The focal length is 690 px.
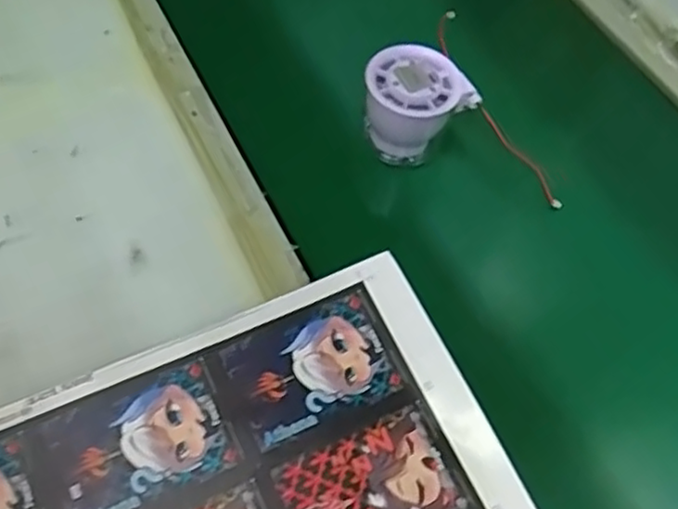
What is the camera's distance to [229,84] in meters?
1.37

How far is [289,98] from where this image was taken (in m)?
1.46

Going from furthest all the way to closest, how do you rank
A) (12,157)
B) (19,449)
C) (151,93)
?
1. (151,93)
2. (12,157)
3. (19,449)

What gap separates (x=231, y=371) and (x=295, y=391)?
1.36 inches

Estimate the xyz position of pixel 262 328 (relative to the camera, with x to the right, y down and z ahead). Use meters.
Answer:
(-0.041, 0.039, 0.364)

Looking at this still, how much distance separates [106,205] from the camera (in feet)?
1.34

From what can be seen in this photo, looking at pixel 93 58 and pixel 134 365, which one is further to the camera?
pixel 93 58

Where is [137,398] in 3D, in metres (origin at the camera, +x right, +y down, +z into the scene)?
(-0.101, 0.072, 0.339)

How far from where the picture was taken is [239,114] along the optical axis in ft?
4.68

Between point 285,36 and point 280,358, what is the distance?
108.1cm

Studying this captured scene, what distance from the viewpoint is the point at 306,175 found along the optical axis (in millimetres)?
1604

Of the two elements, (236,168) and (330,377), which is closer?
(330,377)

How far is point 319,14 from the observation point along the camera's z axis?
1.30 m

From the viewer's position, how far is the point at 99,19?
50.0 centimetres

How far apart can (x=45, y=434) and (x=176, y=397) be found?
64mm

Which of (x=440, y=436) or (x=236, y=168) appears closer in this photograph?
(x=440, y=436)

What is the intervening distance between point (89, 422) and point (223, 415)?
0.07 meters

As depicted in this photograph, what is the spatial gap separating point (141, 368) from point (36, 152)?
166 mm

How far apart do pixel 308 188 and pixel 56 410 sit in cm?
132.5

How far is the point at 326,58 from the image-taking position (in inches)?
54.31

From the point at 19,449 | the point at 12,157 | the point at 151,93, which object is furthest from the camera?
the point at 151,93

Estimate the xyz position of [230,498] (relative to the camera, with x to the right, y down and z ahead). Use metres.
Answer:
(-0.051, 0.115, 0.322)

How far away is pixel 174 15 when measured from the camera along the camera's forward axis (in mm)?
1144
